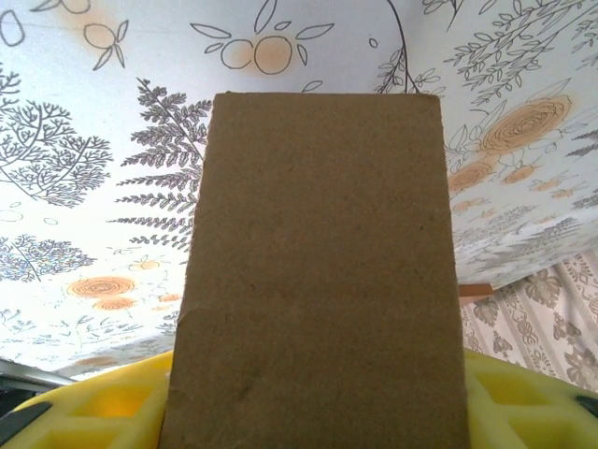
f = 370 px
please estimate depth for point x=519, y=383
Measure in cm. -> About 6.9 cm.
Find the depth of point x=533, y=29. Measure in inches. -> Approximately 4.5 in.
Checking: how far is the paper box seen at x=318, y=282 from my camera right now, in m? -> Roughly 0.069 m from the viewpoint.
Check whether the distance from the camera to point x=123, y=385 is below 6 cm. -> No
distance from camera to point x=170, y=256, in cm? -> 21.0 cm from the camera.
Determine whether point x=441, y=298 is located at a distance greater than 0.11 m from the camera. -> No
